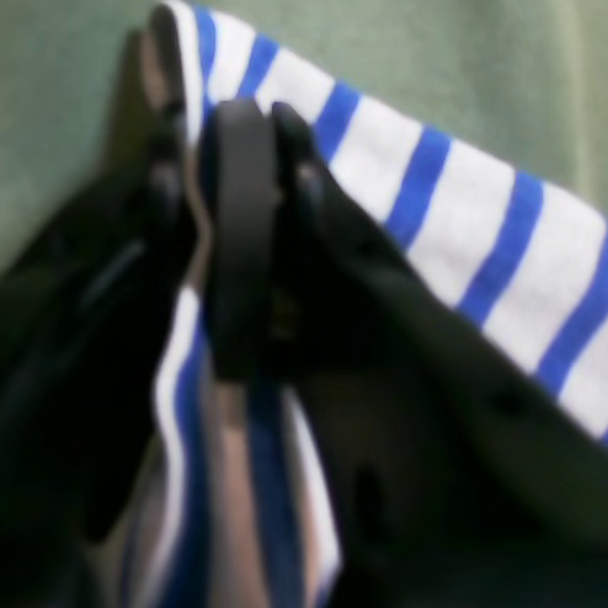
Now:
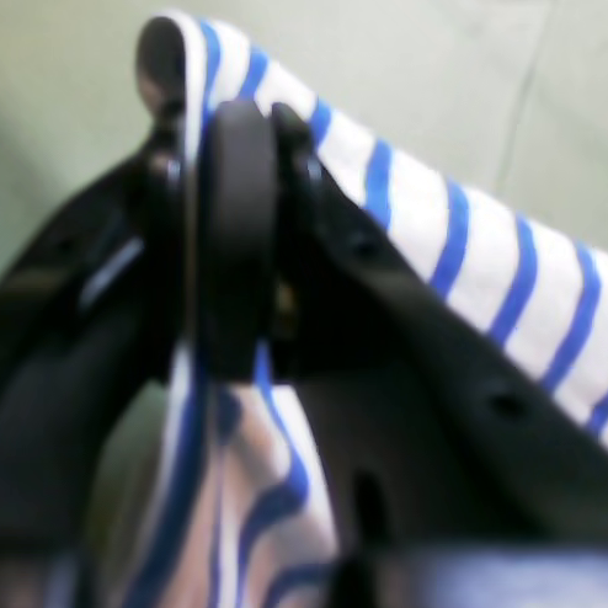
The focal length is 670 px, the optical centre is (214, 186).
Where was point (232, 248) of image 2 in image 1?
moved
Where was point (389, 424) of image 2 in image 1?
on the gripper
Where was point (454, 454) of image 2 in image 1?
on the gripper
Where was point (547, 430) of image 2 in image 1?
on the gripper
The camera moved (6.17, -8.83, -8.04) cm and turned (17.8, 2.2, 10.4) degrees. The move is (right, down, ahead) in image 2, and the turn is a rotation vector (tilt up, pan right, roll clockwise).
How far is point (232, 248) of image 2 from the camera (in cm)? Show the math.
In image 1: it moved, so can't triangulate
Estimated depth ≈ 10.0 cm
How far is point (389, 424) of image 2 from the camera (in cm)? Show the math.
In image 1: it moves with the camera, so can't triangulate
Estimated depth ≈ 7.3 cm
